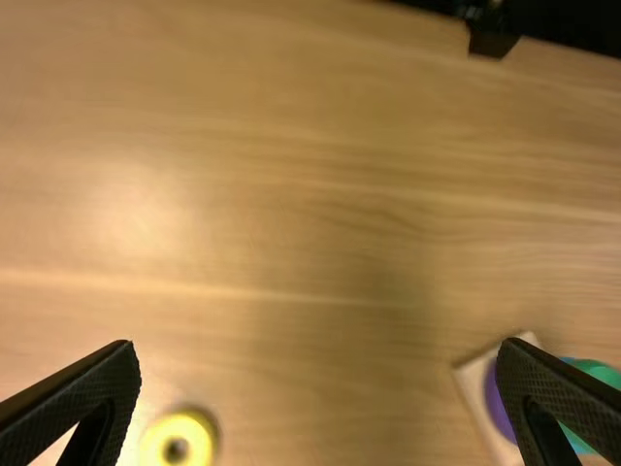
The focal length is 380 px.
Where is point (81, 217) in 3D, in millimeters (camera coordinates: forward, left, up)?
(307, 190, 11)

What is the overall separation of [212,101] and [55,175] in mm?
151

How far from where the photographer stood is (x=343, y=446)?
296mm

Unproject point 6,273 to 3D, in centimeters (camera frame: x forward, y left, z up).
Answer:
(28.4, 23.2, -3.2)

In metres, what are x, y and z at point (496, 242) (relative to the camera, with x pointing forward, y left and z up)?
(0.383, -0.185, -0.011)

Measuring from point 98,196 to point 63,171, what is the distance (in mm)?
37

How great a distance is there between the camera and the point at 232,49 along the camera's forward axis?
1.271 ft

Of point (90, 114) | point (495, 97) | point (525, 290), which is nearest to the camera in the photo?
point (90, 114)

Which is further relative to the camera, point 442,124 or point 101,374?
point 442,124

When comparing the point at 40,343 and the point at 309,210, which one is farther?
the point at 309,210

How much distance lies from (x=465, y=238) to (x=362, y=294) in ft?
0.41

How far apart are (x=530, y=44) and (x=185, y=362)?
0.55 m

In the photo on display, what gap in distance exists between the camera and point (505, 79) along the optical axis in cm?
45.6

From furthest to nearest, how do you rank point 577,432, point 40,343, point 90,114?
1. point 90,114
2. point 40,343
3. point 577,432

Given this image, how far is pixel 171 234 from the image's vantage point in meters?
0.32

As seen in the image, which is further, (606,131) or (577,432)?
(606,131)

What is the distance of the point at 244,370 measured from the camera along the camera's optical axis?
0.30 metres

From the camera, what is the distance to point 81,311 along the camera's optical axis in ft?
0.94

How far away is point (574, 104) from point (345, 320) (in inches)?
16.00

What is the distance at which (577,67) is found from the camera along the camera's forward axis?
0.49 m

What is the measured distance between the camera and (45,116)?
326mm

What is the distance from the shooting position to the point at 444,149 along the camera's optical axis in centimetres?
40.5

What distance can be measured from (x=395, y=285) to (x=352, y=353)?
7.3 centimetres
